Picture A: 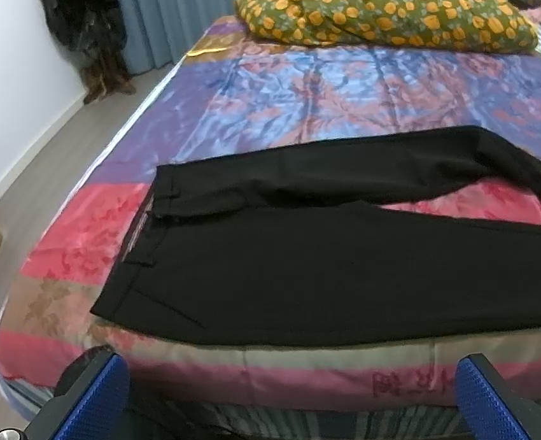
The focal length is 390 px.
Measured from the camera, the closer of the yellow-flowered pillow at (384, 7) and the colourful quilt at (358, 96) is the colourful quilt.
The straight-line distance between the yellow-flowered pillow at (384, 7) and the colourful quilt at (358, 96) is forty-three centimetres.
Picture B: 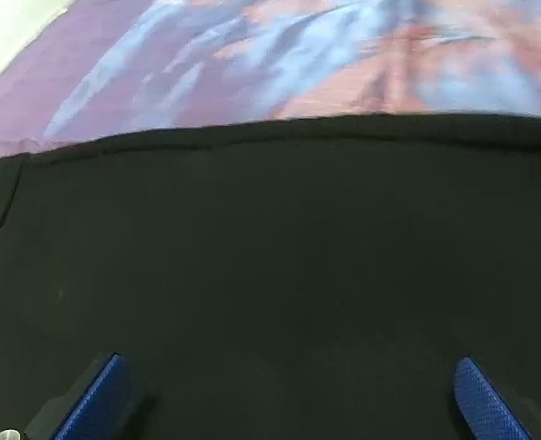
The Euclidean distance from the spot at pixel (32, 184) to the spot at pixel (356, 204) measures nineteen centimetres.
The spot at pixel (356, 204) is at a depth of sixteen centimetres.
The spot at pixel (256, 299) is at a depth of fourteen centimetres.
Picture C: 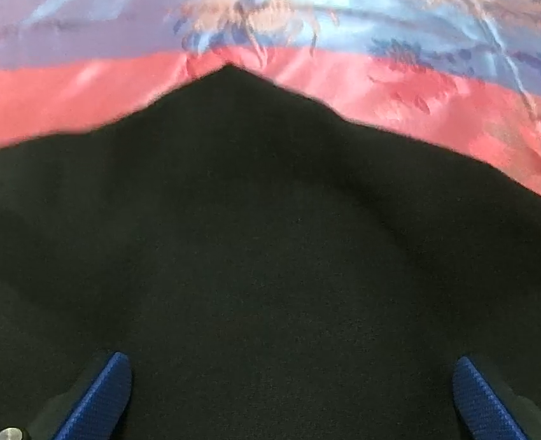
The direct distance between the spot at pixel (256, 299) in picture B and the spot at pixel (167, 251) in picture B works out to five centimetres.
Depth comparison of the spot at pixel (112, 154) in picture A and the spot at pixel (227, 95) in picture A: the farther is the spot at pixel (227, 95) in picture A.
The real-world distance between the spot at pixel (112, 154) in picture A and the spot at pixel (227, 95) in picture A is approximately thirty-two centimetres.
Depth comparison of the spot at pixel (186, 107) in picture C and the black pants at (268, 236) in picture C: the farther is the spot at pixel (186, 107) in picture C.
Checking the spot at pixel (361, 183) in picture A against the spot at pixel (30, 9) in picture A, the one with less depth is the spot at pixel (361, 183) in picture A.
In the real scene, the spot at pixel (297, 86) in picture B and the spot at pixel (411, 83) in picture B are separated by seven centimetres, point to point.
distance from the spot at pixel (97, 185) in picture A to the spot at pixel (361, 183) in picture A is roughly fifty centimetres
